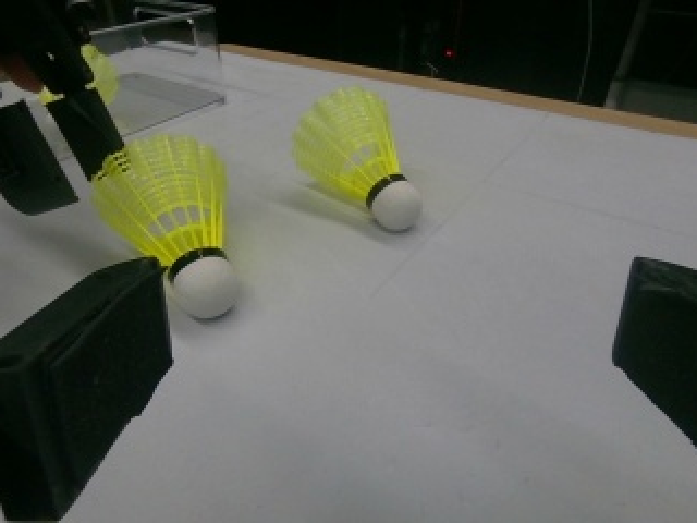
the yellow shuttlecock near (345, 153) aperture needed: 2 in
